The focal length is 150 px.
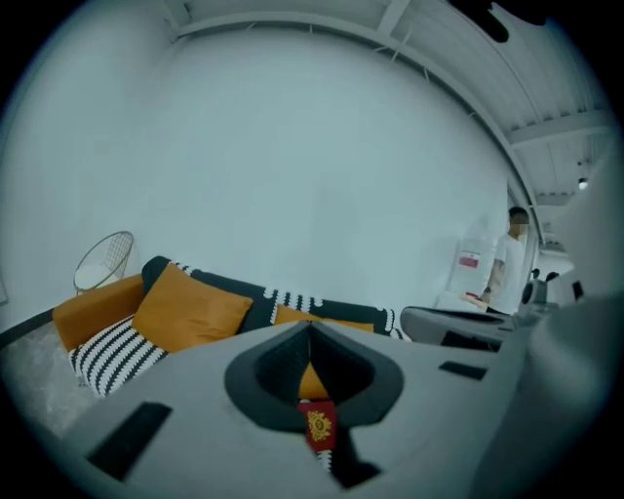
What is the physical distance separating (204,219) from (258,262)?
14.67 inches

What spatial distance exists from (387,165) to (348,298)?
796 millimetres

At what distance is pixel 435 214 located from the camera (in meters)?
0.785

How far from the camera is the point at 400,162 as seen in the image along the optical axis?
72.7 cm

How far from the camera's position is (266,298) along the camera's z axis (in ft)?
2.235

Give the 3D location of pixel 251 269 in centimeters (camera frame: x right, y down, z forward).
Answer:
(-30.1, 9.9, 71.5)

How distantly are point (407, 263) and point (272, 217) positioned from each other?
0.811m

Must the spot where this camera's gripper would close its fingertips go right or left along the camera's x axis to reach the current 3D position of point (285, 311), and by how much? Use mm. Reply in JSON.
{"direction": "left", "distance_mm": 120}

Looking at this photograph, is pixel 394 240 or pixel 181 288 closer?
pixel 181 288

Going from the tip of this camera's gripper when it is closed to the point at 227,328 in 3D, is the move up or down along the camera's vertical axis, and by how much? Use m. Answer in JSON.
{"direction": "down", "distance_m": 0.263}

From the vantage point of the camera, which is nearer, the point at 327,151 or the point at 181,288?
the point at 181,288

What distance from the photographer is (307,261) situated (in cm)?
73.7

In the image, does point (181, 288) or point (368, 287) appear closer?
point (181, 288)

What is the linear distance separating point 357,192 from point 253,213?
54.3 cm

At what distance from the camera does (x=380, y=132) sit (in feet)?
2.274

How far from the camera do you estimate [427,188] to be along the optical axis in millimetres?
762

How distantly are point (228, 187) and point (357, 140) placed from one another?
73.6cm

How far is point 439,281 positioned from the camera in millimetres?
842

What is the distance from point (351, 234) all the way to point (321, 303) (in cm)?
39.2

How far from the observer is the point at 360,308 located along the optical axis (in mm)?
764

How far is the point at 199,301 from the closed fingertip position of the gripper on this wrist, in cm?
61.5

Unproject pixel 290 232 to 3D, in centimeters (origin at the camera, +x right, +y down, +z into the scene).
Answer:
(-10.0, -8.6, 71.3)

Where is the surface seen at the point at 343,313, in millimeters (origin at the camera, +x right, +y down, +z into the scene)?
(175, 334, 728)

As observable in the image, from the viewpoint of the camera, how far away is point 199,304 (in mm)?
486

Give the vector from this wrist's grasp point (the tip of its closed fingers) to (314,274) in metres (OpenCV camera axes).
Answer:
(0.012, 0.072, 0.637)
